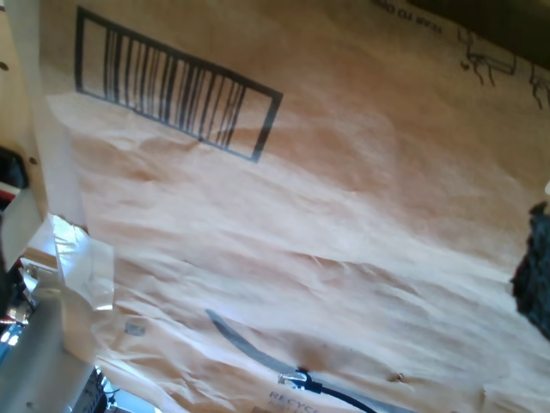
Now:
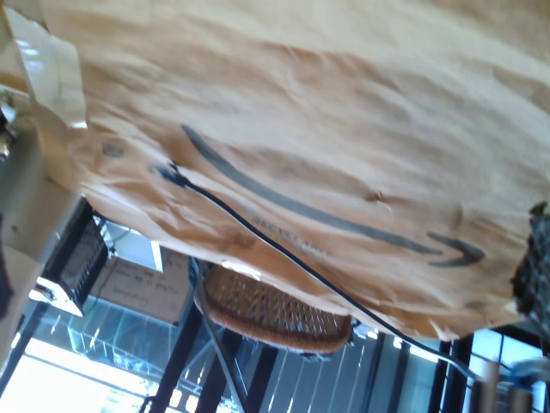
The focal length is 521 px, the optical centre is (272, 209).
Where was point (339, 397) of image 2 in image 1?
out of view
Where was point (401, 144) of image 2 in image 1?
[421, 334]
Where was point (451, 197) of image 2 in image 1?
[473, 381]
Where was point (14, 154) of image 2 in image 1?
[32, 325]
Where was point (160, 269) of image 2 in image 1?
out of view
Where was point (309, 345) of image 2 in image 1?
out of view
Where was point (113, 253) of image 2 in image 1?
[112, 404]
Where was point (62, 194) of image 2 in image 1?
[77, 365]
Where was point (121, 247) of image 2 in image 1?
[121, 399]
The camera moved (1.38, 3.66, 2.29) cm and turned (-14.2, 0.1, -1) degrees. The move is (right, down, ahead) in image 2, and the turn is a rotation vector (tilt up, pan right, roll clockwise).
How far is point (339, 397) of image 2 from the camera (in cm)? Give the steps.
In image 1: out of view, so can't triangulate
Estimated depth ≈ 313.7 cm
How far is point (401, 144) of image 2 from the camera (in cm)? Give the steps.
In image 1: (421, 334)
Lens distortion: small
With the camera's turn undone = (421, 334) rotated by (14.2, -0.1, 1) degrees = (415, 205)
Disparity in y = 205 - 144 = 61 px
Pixels from centre = 205 - 209 = -4 px
Depth = (focal length * move down - pixels from centre * move ahead) / disparity = (521 * 3.66 - (-4) * 2.29) / 61 = (1906.86 - (-9.16)) / 61 = 1916.02 / 61 = 31.4 cm
